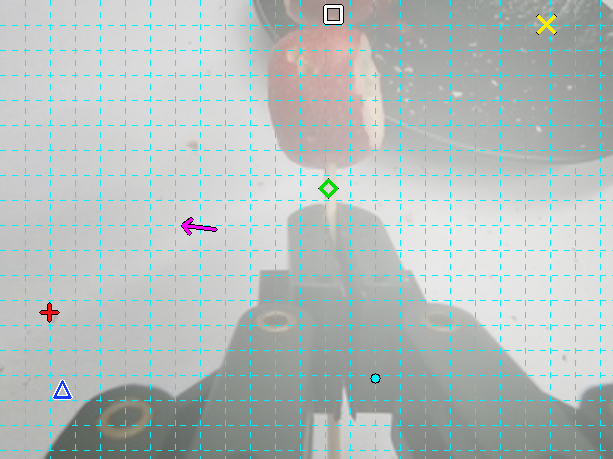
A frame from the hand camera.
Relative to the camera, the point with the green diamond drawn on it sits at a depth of 10.0 cm.
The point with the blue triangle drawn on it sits 12.7 cm from the camera.
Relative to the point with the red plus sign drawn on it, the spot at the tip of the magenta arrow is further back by 2.7 cm.
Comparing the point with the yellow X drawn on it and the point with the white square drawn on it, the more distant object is the point with the yellow X drawn on it.
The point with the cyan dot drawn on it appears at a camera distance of 8.1 cm.
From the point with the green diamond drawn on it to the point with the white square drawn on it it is 3.6 cm.
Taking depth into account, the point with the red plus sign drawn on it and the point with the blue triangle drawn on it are 2.4 cm apart.
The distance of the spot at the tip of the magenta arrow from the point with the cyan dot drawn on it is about 10.4 cm.
